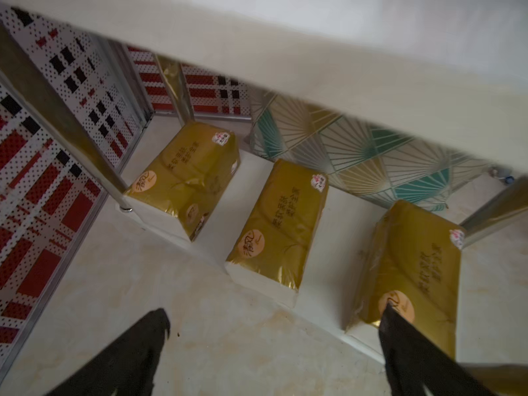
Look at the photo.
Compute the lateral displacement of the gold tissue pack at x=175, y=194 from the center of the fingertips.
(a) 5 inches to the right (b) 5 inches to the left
b
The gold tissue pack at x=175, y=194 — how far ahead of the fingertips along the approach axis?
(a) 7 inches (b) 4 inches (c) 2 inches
a
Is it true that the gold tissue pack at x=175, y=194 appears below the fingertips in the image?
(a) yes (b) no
b
